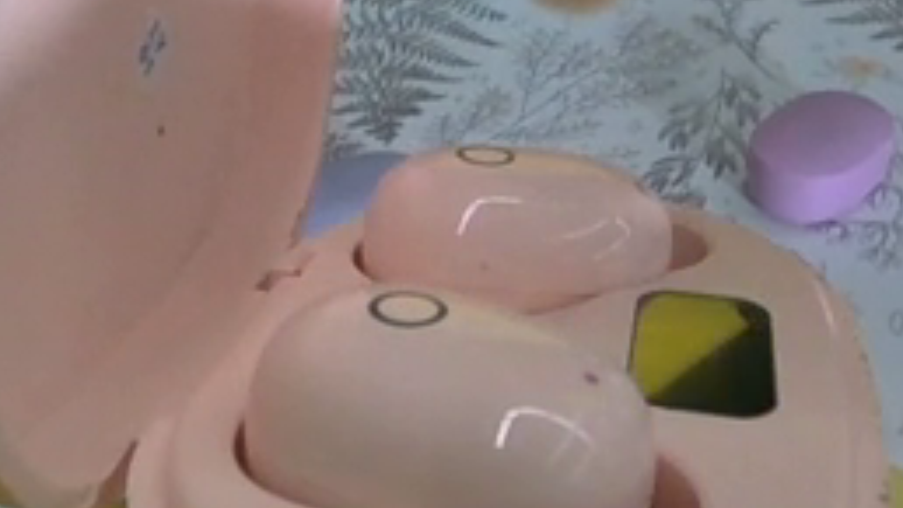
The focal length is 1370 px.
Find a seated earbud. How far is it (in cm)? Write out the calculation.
Position in the image: (425, 415)
Endpoints: (262, 352), (649, 506)
Apparent size = √((649 - 262)² + (506 - 352)²) = 417 px
Actual size ≈ 2.0 cm
Depth = focal length · actual size / apparent size = 1370 · 2.0 / 417 = 6.6 cm
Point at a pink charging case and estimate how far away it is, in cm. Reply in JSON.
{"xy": [50, 134], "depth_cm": 7.4}
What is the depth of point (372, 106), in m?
0.546
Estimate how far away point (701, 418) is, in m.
0.072
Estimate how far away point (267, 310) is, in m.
0.083
